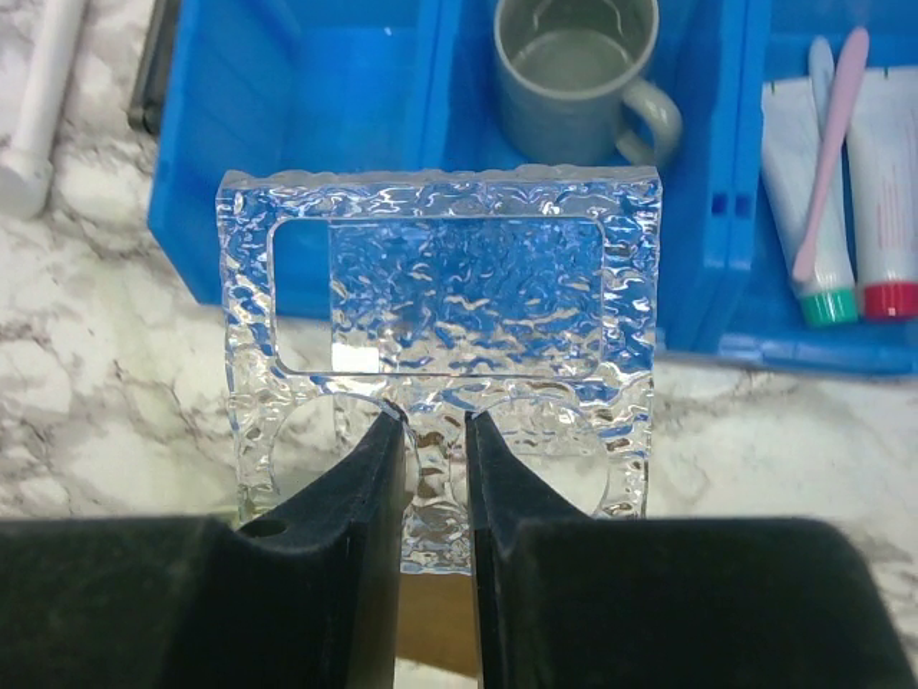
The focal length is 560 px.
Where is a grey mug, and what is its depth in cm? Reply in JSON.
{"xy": [571, 56], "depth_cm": 38.6}
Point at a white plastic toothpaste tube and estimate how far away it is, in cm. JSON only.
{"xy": [884, 125], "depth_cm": 34.2}
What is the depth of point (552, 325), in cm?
13.1
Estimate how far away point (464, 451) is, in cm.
13.9
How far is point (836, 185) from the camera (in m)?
0.342
